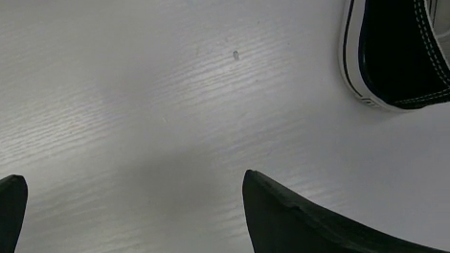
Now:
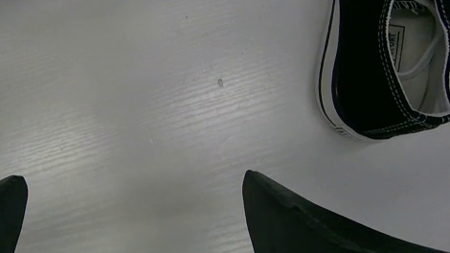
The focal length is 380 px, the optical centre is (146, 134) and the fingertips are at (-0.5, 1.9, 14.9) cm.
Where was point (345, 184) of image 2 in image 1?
[372, 158]
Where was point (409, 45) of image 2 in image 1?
[444, 4]
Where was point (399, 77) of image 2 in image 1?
[437, 40]
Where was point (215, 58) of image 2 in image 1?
[230, 29]
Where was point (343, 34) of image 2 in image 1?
out of view
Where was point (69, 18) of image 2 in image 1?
out of view
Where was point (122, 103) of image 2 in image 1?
[131, 82]
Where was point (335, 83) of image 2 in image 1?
[362, 50]
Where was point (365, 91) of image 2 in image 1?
[397, 58]
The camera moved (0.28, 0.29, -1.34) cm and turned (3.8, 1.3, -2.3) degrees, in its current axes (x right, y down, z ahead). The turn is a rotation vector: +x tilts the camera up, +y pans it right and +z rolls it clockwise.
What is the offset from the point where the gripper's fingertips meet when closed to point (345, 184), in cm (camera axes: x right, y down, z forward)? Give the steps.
Same point in image 1: (372, 158)
Lens distortion: small, but the shift is too small to rely on once the turn is undone
Estimated depth: about 25.3 cm
Right of the camera: about 13.4 cm
Down from the camera: about 3.4 cm
Offset = (right, down, depth) - fingertips = (13.4, 3.4, 25.3) - (-0.5, 1.9, 14.9) = (13.9, 1.5, 10.4) cm
Would closing now pinch that exact spot? no
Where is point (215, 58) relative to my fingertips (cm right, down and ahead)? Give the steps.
Same point in image 1: (230, 29)
Lens distortion: small
With the camera's turn undone = (230, 29) rotated by (-3.8, -1.3, 2.3) degrees = (223, 59)
Shift in x = 223 - 215 = 8 px, too small to triangulate
Estimated depth: about 26.2 cm
Right of the camera = (x - centre x) * depth / focal length = (215 - 146) * 26.2 / 380 = 4.8 cm
Down from the camera = (y - centre y) * depth / focal length = (58 - 134) * 26.2 / 380 = -5.2 cm
Offset = (right, down, depth) - fingertips = (4.8, -5.2, 26.2) - (-0.5, 1.9, 14.9) = (5.3, -7.1, 11.3) cm
Would closing now pinch that exact spot? no
